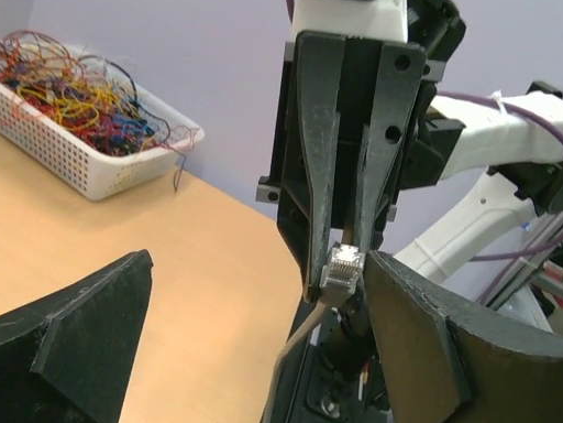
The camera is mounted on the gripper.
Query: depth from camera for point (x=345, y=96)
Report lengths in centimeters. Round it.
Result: 21cm.
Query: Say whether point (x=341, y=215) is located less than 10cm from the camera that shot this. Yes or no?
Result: No.
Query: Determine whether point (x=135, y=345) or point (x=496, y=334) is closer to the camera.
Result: Point (x=496, y=334).
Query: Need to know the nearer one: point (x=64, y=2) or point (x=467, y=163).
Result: Point (x=467, y=163).
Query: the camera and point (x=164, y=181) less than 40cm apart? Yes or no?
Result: No.
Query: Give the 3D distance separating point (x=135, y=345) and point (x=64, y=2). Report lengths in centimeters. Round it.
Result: 88cm.
